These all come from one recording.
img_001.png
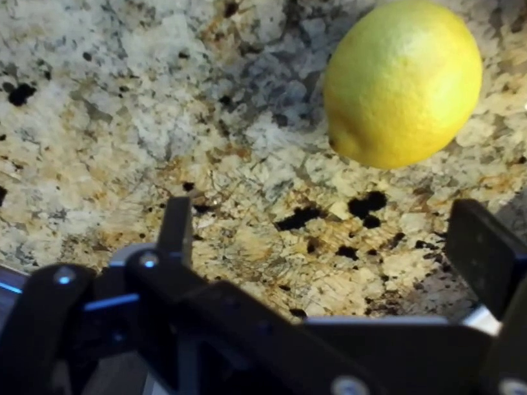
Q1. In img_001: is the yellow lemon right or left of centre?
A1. right

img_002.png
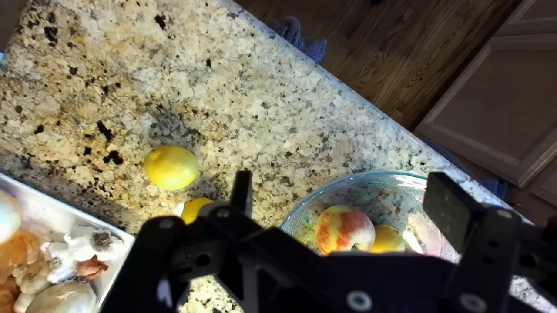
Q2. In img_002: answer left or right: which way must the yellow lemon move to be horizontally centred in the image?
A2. right

